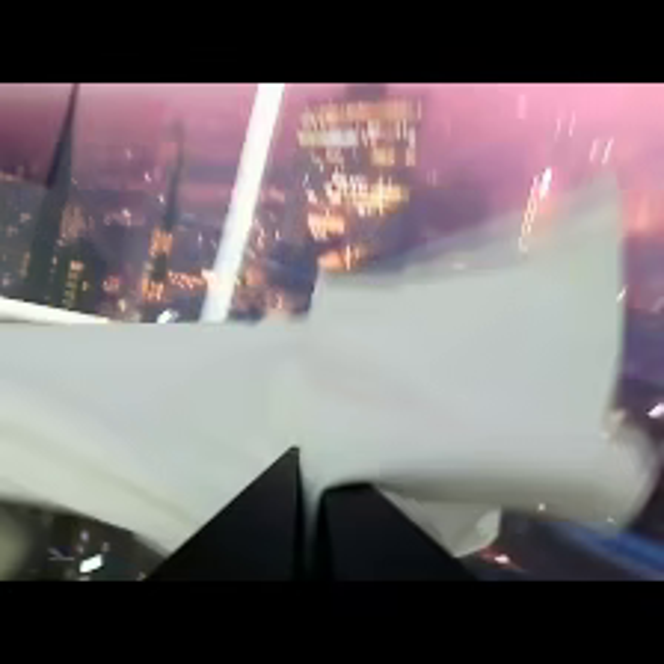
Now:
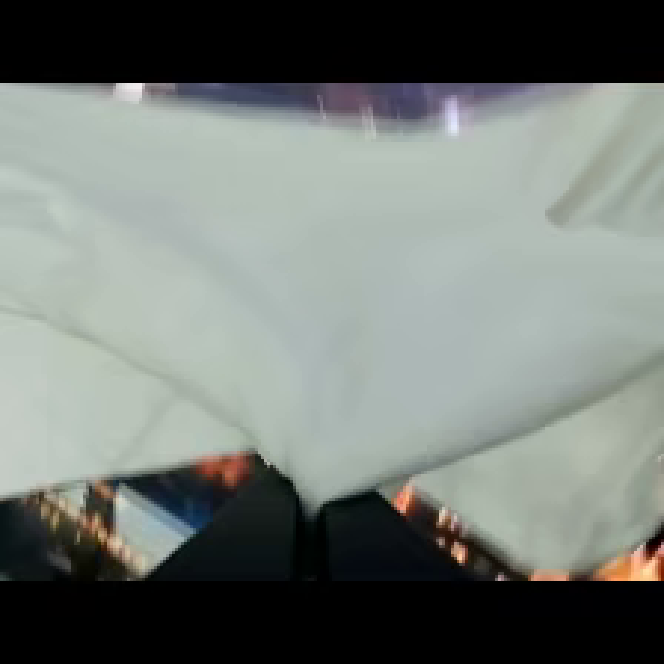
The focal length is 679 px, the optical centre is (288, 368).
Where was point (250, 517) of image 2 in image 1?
on the gripper
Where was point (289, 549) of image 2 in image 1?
on the gripper
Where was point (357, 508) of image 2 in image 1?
on the gripper
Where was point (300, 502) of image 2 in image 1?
on the gripper
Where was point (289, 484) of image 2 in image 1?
on the gripper
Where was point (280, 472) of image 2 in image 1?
on the gripper
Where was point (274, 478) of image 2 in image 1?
on the gripper
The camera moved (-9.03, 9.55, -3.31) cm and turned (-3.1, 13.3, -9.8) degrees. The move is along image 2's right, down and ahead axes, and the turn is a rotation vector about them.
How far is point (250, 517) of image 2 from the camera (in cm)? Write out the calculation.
Match in image 1: it moves with the camera, so can't triangulate
Depth ≈ 12.4 cm
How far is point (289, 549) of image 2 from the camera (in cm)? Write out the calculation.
Match in image 1: it moves with the camera, so can't triangulate
Depth ≈ 11.3 cm
